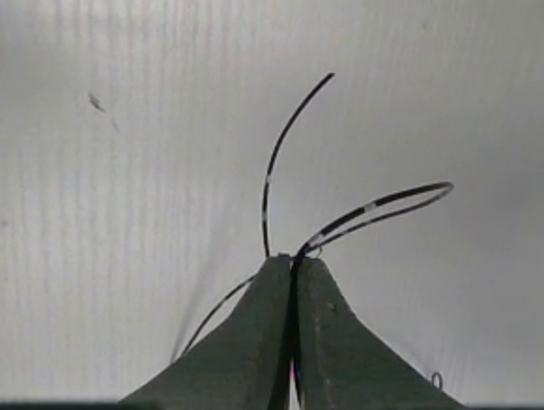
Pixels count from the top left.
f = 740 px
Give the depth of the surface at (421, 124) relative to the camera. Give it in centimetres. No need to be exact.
31

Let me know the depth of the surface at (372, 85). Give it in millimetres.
290

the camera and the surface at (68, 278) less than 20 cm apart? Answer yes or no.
no

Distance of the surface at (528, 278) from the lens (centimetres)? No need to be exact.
37

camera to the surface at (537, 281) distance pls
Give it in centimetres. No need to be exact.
38

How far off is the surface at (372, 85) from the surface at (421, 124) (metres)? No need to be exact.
0.03

